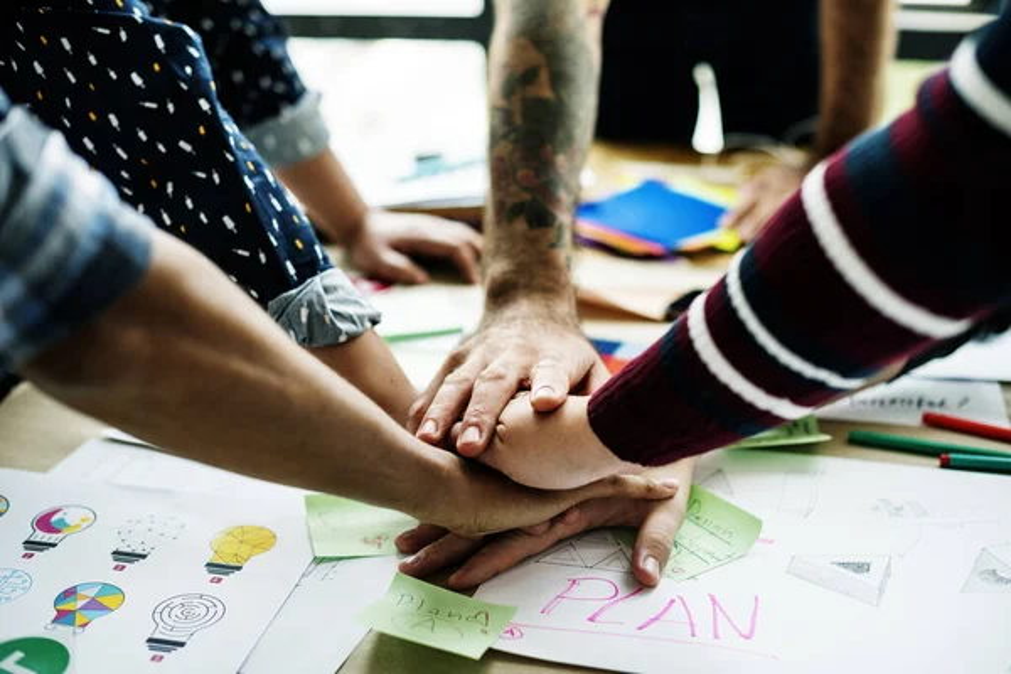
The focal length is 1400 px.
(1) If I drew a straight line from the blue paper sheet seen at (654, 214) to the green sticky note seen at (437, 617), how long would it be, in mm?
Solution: It's about 601 mm.
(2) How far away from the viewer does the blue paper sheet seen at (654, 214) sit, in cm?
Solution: It's 128.6 cm away.
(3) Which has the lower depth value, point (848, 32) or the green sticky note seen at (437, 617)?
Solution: That's the green sticky note seen at (437, 617).
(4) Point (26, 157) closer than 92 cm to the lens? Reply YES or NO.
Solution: YES
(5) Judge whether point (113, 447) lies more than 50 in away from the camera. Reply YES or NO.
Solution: NO
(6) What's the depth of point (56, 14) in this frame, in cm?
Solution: Around 85.0 cm.
